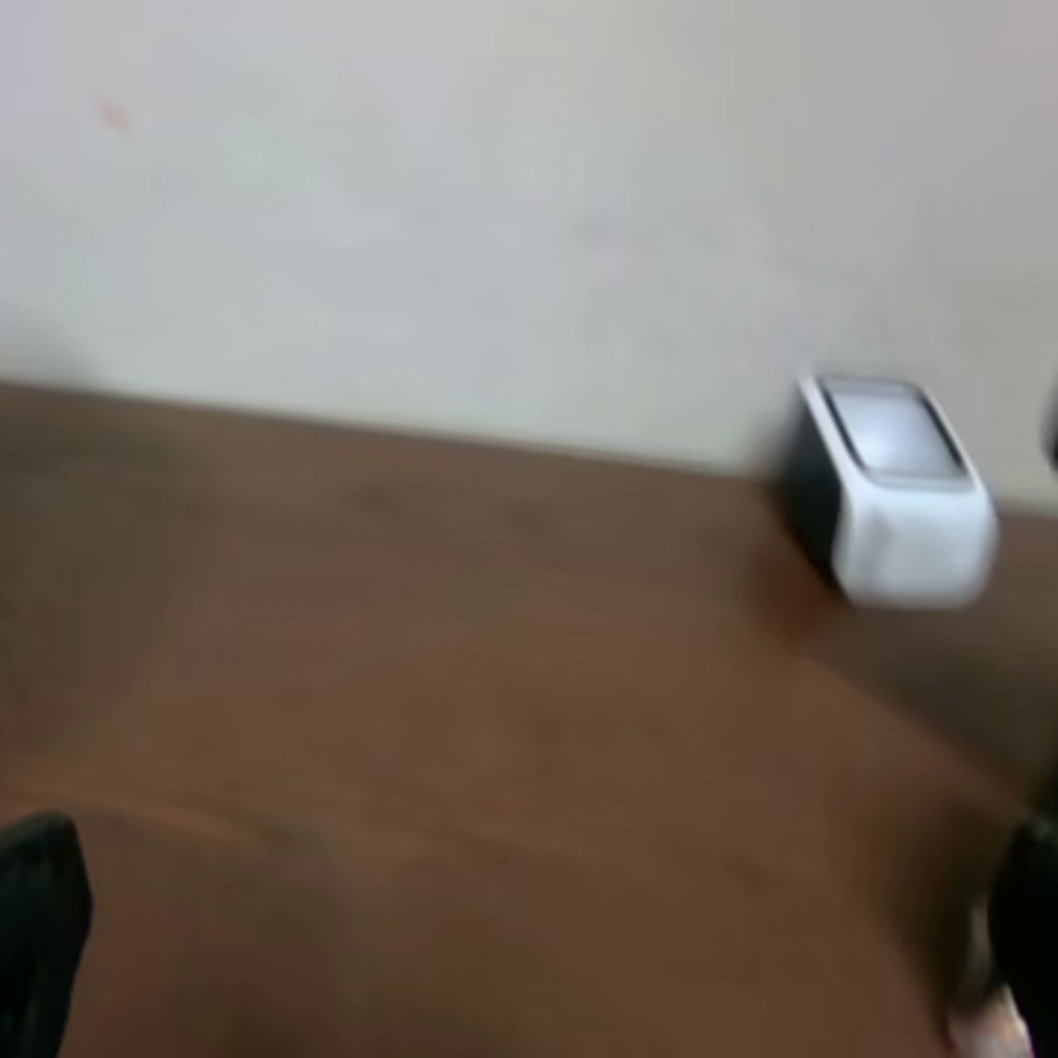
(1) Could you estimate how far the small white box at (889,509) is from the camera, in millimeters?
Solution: 497 millimeters
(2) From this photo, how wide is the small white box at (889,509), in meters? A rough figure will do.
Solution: 0.12 meters
